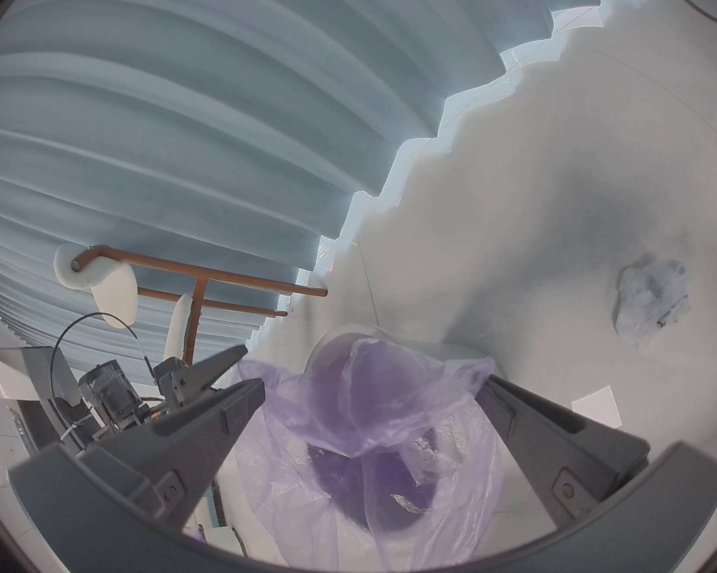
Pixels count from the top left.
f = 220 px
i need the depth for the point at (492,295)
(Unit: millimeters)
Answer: 341
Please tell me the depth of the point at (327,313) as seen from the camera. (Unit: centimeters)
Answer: 70.8
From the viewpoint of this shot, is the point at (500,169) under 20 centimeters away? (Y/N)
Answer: N
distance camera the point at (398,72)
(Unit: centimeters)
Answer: 33.9
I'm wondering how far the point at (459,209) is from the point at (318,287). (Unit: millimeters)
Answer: 532
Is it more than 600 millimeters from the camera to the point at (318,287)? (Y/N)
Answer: Y
